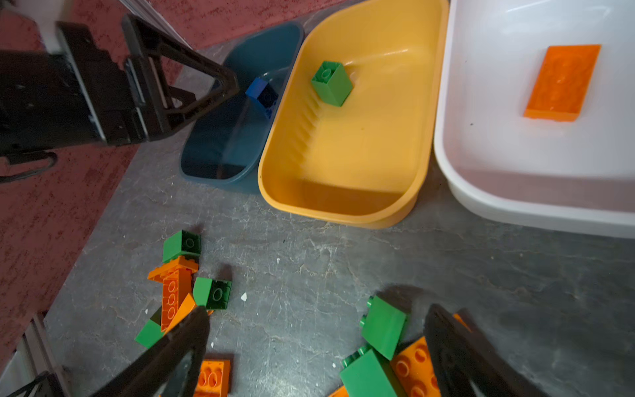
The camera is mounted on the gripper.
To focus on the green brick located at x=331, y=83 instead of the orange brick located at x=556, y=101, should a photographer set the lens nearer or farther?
farther
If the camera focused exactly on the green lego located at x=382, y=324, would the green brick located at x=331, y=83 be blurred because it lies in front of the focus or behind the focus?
behind the focus
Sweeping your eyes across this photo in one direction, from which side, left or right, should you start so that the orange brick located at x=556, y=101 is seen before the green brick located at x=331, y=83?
right
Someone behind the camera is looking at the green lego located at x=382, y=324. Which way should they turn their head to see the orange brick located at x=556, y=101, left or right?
right
